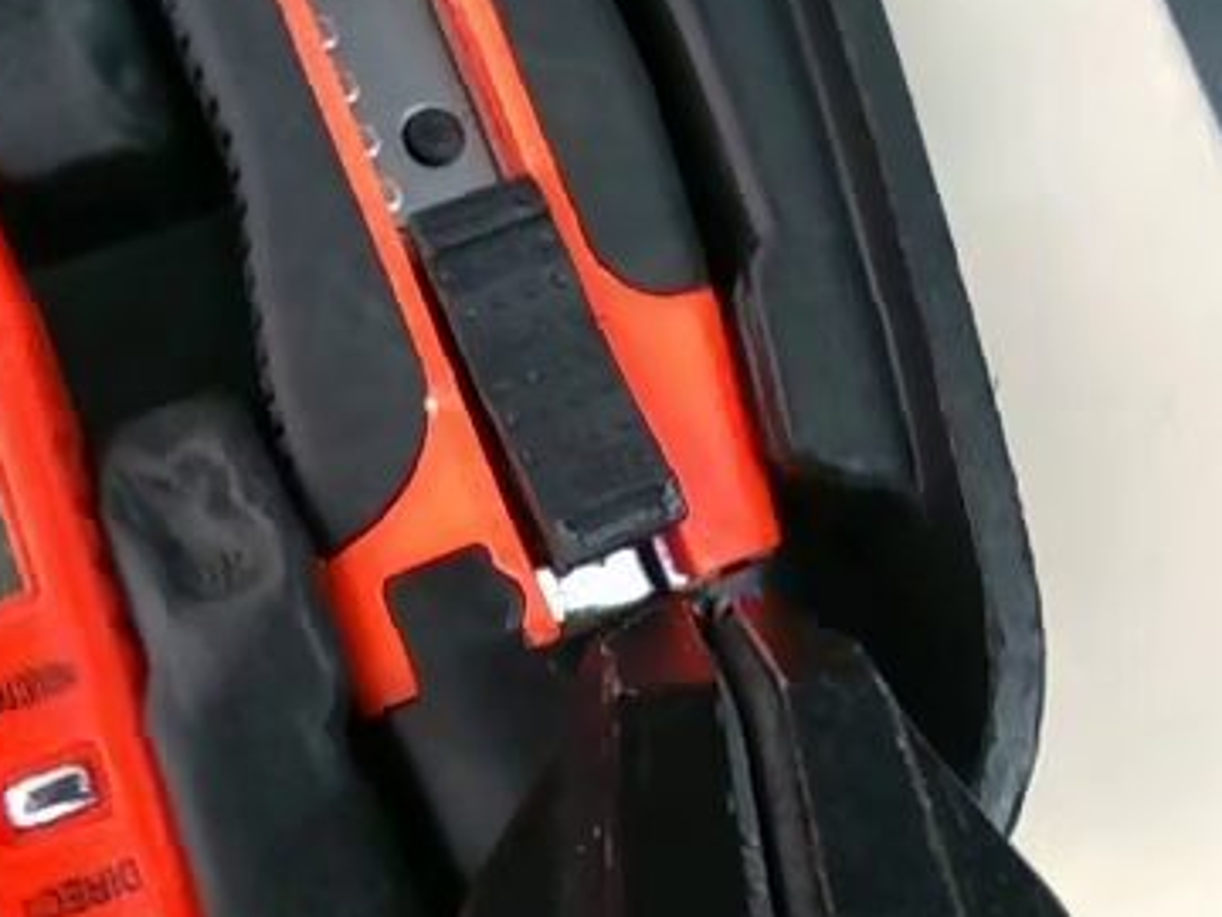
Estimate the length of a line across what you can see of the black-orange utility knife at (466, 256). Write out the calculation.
Actual size ≈ 3.4 cm
Opposite edges: (260, 318), (680, 194)
Size in pixels = √((680 − 260)² + (318 − 194)²) = 438 px
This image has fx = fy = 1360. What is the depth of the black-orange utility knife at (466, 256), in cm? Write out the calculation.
Depth = focal length × actual size ÷ size in pixels = 1360 × 3.4 ÷ 438 = 10.6 cm
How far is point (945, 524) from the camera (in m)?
0.10
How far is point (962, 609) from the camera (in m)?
0.10
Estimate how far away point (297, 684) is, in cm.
10.0
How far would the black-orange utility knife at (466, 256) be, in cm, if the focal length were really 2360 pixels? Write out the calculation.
Depth = focal length × actual size ÷ size in pixels = 2360 × 3.4 ÷ 438 = 18.3 cm
